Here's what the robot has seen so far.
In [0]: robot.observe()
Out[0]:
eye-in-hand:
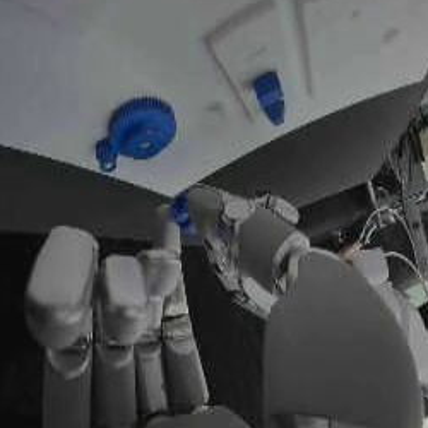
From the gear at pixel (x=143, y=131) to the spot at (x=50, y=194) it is 160 millimetres.
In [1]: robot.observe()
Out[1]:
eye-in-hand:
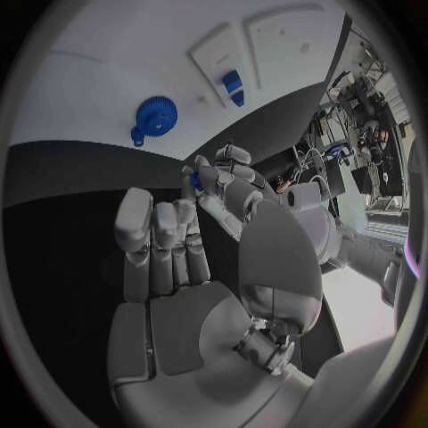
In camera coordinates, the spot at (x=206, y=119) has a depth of 201 millimetres.
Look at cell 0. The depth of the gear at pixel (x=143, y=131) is 186 millimetres.
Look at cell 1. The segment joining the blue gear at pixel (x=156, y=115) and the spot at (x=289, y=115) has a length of 334 millimetres.
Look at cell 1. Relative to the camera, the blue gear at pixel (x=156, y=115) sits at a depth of 130 millimetres.
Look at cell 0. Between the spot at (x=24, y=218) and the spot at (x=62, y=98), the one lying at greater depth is the spot at (x=24, y=218).
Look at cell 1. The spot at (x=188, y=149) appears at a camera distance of 283 millimetres.
